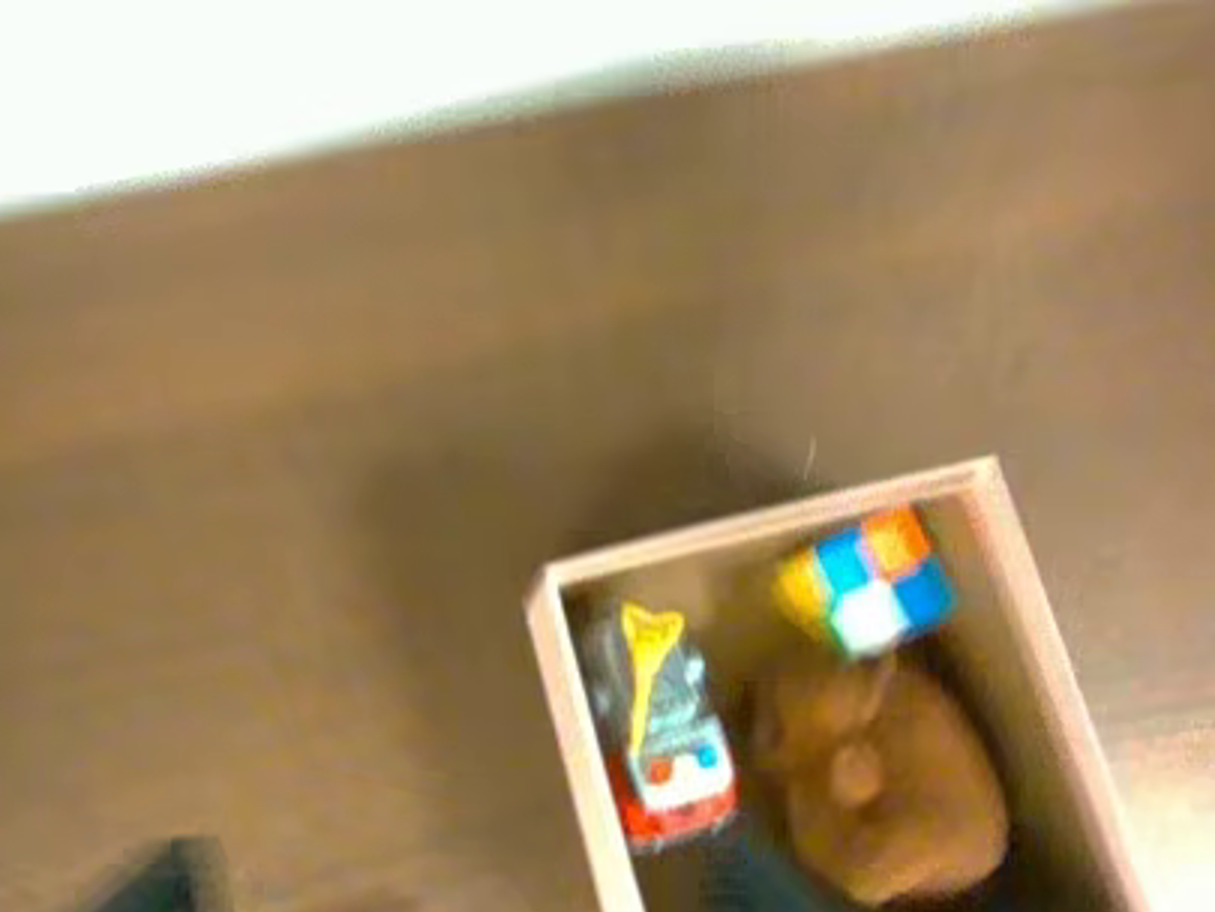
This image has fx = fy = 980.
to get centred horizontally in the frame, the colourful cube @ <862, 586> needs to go left.
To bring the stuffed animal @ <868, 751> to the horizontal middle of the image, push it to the left.
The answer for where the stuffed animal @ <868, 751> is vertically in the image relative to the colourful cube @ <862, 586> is down.
